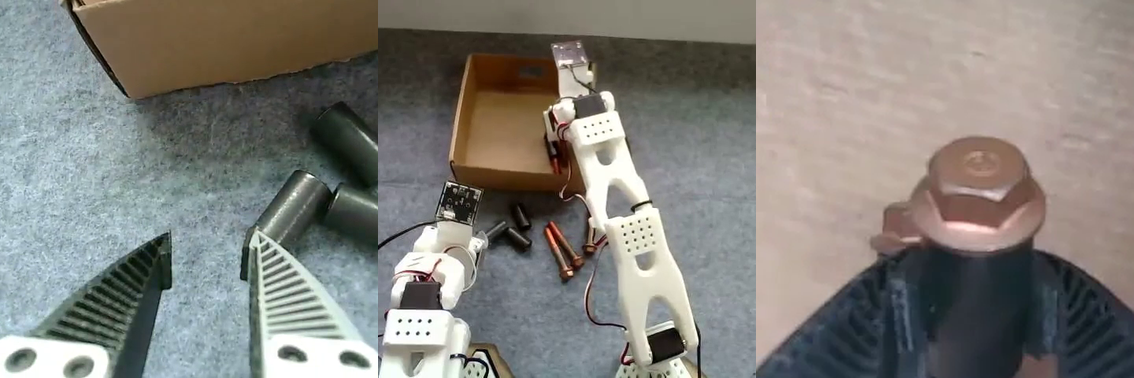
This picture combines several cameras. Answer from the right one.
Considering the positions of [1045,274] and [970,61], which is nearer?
[1045,274]

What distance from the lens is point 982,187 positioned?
10.0 cm

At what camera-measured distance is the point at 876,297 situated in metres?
0.111

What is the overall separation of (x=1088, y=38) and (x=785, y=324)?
9.7 centimetres

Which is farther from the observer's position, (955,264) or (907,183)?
(907,183)

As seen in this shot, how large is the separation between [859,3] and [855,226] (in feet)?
0.171

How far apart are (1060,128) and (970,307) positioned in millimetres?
56

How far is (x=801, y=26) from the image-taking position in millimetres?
159

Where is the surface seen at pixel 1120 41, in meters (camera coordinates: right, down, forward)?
(0.040, -0.034, 0.146)

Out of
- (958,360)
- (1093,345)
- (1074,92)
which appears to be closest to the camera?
(1093,345)

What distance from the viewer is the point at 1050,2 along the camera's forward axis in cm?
14.9

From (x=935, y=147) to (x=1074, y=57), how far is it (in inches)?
1.52

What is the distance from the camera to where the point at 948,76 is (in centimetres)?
15.4

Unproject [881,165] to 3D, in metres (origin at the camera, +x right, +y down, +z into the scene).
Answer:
(-0.015, -0.006, 0.158)

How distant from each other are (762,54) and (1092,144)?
0.080 metres

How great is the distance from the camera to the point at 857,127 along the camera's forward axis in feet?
0.520

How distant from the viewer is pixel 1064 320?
0.346ft

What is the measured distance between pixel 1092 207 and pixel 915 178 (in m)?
0.042

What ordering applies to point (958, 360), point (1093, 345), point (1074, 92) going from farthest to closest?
point (1074, 92) → point (958, 360) → point (1093, 345)

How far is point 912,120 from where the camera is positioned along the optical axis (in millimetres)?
156

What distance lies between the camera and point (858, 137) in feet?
0.521

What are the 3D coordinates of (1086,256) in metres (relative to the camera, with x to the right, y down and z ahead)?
(0.032, 0.016, 0.150)

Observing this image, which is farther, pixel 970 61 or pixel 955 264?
pixel 970 61
